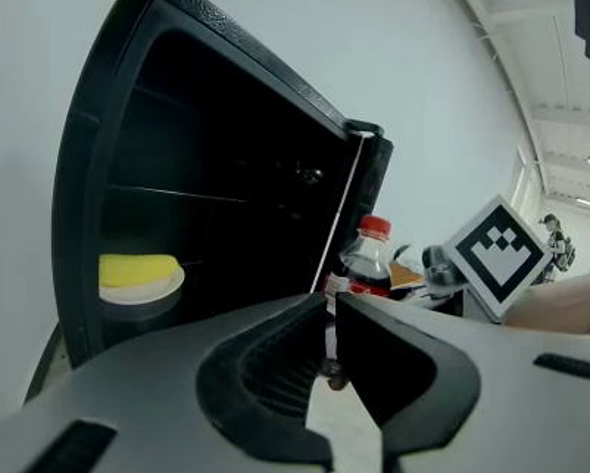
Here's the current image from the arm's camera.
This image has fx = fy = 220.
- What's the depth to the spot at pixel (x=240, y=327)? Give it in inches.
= 3.3
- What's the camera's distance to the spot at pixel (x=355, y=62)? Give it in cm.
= 84.4
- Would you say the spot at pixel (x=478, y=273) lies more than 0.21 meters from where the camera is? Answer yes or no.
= No.
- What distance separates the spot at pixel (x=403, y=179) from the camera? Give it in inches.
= 50.5
